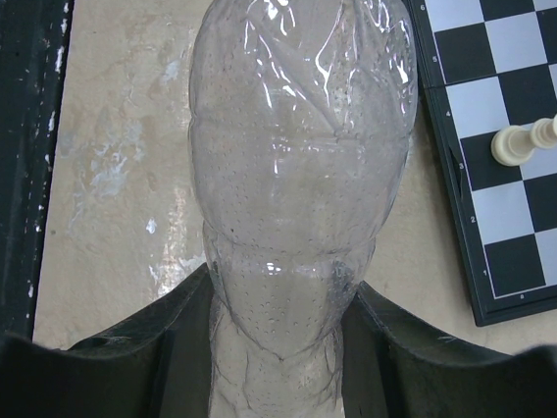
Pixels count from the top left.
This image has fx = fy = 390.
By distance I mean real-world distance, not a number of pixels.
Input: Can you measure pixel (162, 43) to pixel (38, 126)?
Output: ~10.1 centimetres.
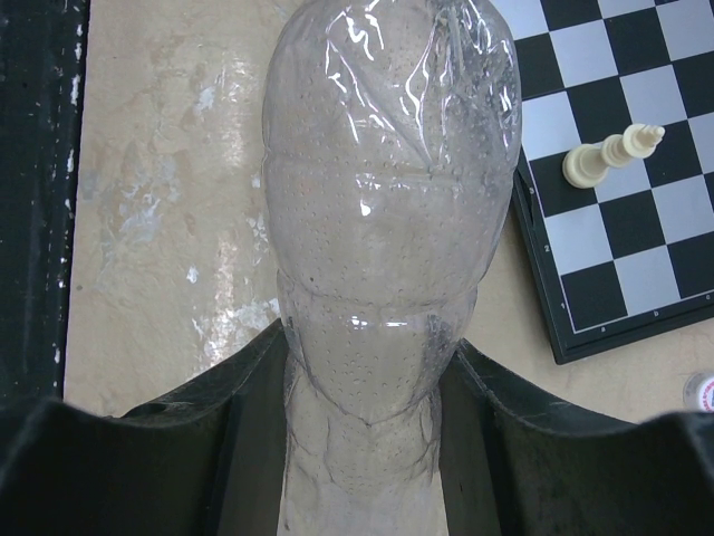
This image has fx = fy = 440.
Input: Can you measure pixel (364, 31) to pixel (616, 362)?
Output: ~28.0 centimetres.
